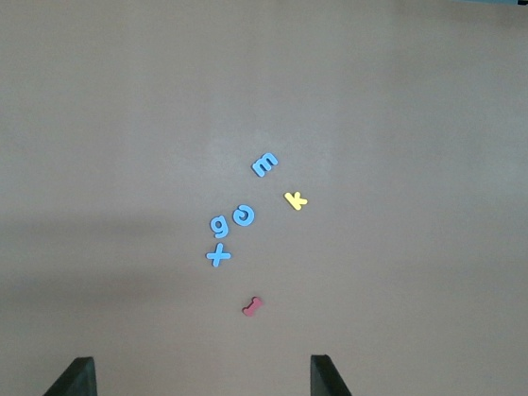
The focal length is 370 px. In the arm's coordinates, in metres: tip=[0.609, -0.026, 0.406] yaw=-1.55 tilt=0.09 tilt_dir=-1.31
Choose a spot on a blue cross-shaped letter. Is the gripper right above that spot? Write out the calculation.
Blue cross-shaped letter: at (218, 255)
Spot straight below the gripper: (194, 242)
Error right in the picture ≈ 0.038 m
Error up in the picture ≈ -0.022 m
Picture right, in the arm's axes = (cos(yaw), sin(yaw)) = (cos(-1.55), sin(-1.55)) = (0.021, -1.000)
Picture up, in the arm's axes = (-sin(yaw), cos(yaw)) = (1.000, 0.021)
Move = error right × picture right + error up × picture up = 0.038 × (0.021, -1.000) + (-0.022) × (1.000, 0.021) = (-0.021, -0.038) m
New position = tip + move = (0.609, -0.026) + (-0.021, -0.038) = (0.588, -0.064) m
Length of the move = √((-0.021)² + (-0.038)²) = 0.043 m
Lined up (within 0.02 m)? 0.043 ≥ 0.02, so no
